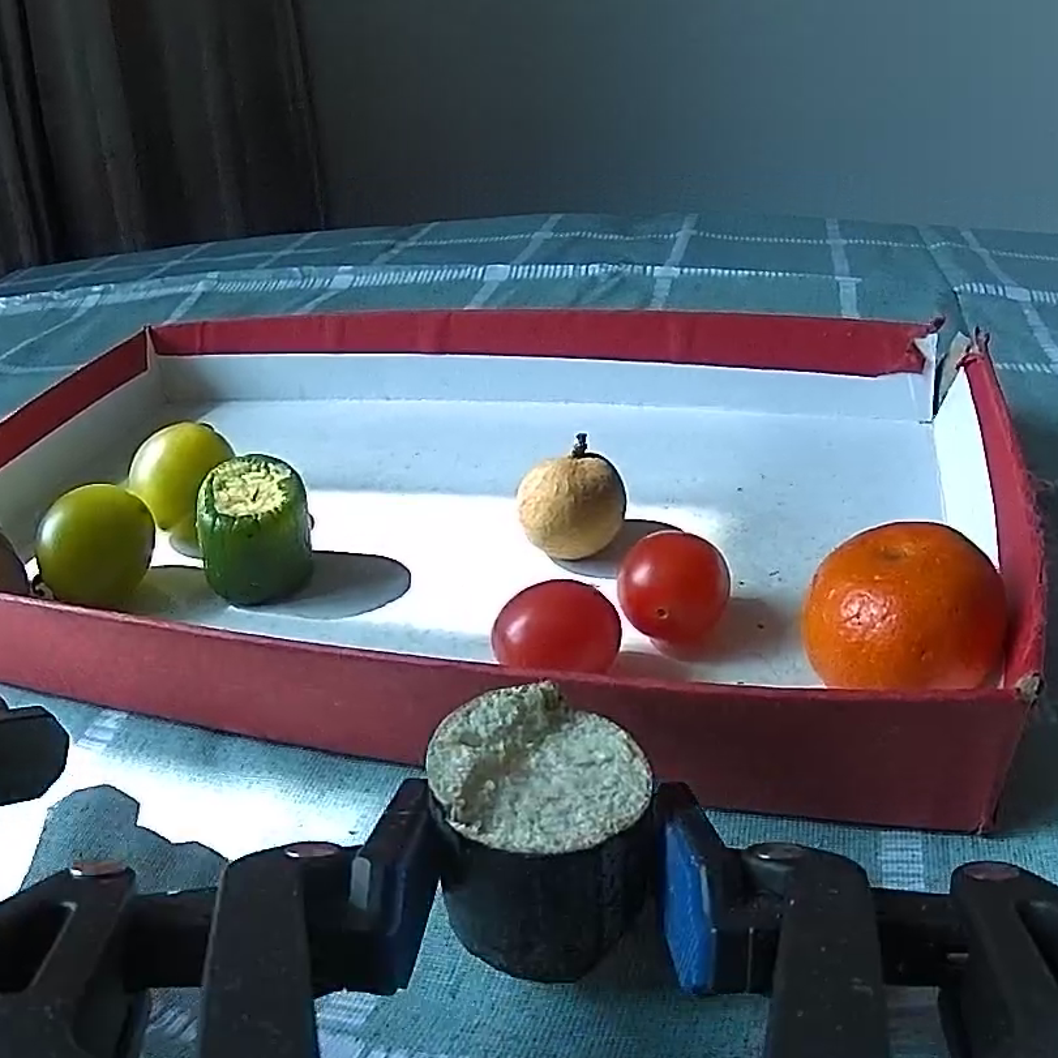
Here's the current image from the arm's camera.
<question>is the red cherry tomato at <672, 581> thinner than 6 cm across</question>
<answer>yes</answer>
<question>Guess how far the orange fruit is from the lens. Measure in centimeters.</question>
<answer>18.1</answer>
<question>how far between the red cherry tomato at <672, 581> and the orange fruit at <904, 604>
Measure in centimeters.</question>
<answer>5.6</answer>
